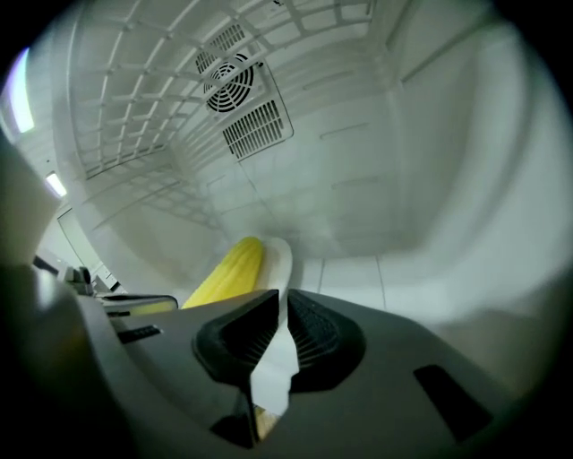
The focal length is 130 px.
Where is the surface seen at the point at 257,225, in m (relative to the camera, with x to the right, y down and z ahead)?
(-0.052, -0.004, 0.235)

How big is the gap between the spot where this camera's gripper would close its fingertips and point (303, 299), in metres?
0.03

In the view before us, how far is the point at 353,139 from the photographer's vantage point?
12.0 cm

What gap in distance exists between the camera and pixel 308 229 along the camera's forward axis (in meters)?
0.20

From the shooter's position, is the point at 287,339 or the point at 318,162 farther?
the point at 318,162

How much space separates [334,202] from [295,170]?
0.06 metres

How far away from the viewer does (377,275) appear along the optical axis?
12.1 cm

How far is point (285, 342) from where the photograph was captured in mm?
100

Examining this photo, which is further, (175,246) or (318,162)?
(175,246)

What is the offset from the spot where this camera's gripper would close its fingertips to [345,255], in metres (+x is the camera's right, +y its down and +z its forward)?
(0.081, -0.019, 0.055)

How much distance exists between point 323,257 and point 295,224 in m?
0.07

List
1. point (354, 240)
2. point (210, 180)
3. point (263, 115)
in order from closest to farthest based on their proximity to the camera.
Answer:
point (263, 115)
point (354, 240)
point (210, 180)

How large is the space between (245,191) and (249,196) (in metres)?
0.01

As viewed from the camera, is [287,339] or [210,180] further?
[210,180]

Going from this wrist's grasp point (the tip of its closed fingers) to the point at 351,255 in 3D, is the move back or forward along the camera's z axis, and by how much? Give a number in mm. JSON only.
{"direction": "forward", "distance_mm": 50}

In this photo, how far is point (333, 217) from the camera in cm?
17.7

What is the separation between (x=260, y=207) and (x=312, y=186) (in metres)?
0.09

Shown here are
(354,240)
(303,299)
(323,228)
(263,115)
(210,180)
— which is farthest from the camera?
(210,180)

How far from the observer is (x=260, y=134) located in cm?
14.9

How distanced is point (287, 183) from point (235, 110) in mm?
119

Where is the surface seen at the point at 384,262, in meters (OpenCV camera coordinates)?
(0.109, 0.038, 0.130)

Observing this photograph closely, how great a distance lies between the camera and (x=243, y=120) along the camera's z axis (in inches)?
5.65

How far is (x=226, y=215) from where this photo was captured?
25.0 cm

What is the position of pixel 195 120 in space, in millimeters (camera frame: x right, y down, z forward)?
(-142, -167, 153)

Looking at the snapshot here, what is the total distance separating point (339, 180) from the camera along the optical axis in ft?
0.49

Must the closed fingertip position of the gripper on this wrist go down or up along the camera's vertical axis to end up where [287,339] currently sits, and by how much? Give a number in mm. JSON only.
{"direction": "down", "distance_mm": 48}

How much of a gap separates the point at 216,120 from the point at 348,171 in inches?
7.58
